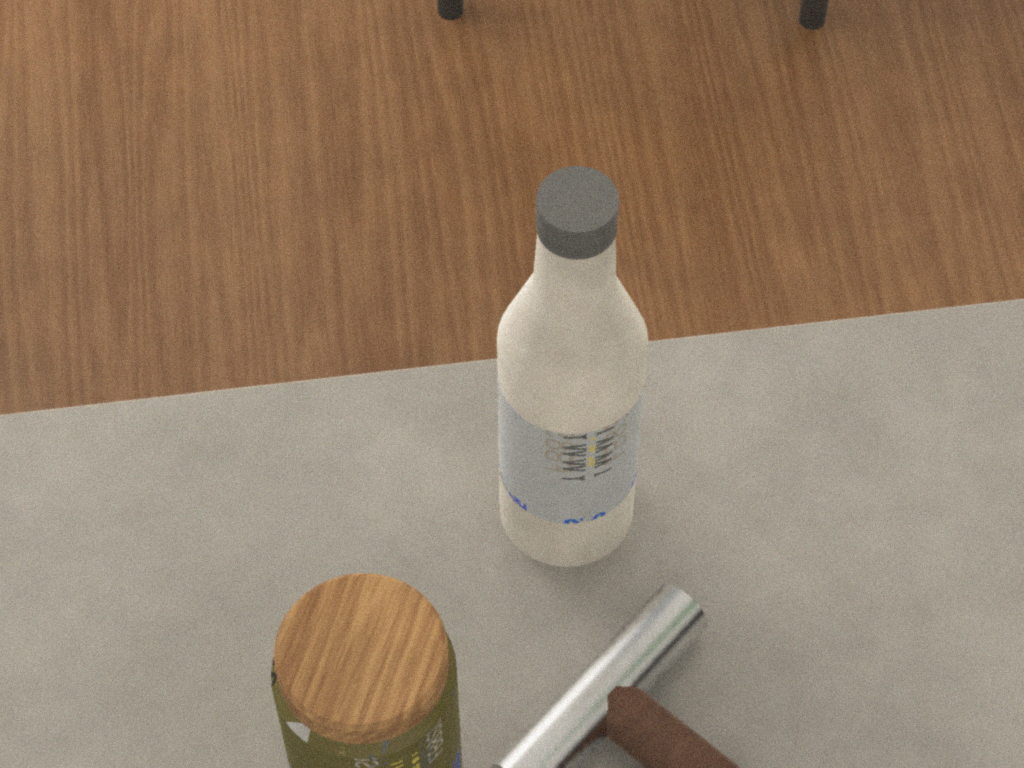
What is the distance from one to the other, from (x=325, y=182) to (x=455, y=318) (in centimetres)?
21.1

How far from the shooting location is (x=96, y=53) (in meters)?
2.34

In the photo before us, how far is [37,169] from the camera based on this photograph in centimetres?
226.0

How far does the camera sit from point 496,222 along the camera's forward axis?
87.51 inches

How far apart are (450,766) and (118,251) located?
141.4 centimetres

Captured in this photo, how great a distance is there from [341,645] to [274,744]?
0.500 feet

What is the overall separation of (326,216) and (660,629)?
4.364 feet

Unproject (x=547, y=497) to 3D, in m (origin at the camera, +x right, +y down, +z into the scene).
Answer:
(0.015, 0.048, 0.944)

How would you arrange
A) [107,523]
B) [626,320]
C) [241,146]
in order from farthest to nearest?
[241,146] → [107,523] → [626,320]

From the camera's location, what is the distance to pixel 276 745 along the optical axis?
37.38 inches

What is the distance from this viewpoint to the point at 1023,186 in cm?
224.4

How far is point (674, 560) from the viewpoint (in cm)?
99.5

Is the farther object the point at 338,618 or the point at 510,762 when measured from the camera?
the point at 510,762

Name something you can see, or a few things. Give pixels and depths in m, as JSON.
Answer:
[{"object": "bottle", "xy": [571, 381], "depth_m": 0.870}]

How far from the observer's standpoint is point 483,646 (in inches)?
38.32

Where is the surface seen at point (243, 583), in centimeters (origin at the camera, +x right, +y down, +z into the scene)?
(-11.8, 8.8, 99.0)

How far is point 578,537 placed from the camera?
97.1 cm

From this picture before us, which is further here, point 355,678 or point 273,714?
point 273,714
